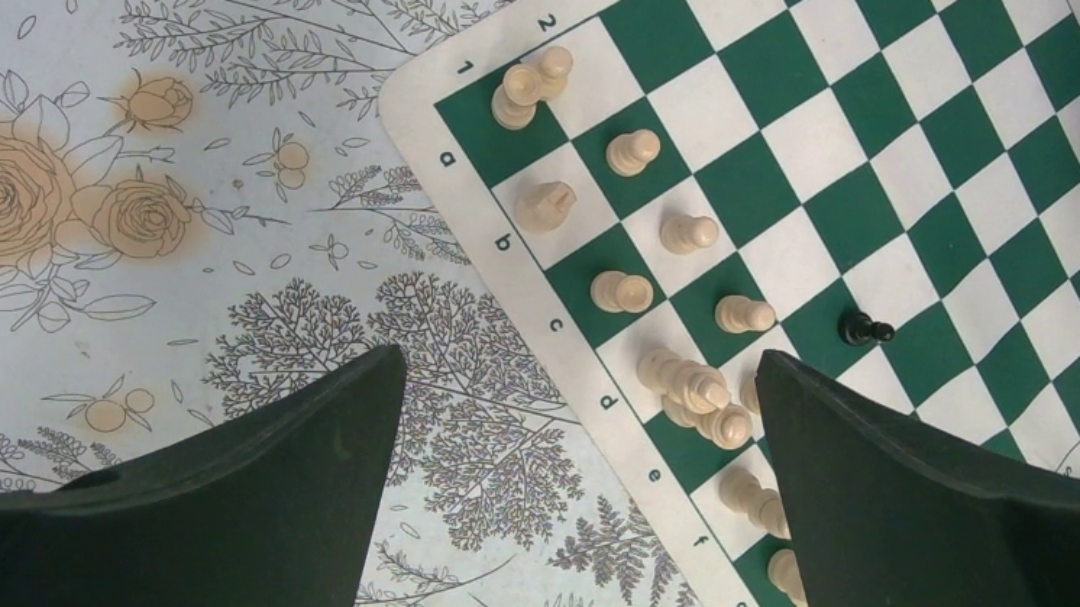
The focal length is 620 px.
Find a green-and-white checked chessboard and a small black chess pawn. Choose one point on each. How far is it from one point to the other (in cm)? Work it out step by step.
Green-and-white checked chessboard: at (856, 70), depth ≈ 27.5 cm
Small black chess pawn: at (859, 331), depth ≈ 27.1 cm
Offset in the image plane ≈ 11.6 cm
Depth offset = 27.5 - 27.1 = 0.4 cm
Straight-line distance = √(offset in the image plane² + depth offset²) = √(11.6² + 0.4²) = 11.6 cm
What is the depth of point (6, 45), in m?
0.20
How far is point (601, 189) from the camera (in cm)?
24.6
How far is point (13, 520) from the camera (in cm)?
4.8
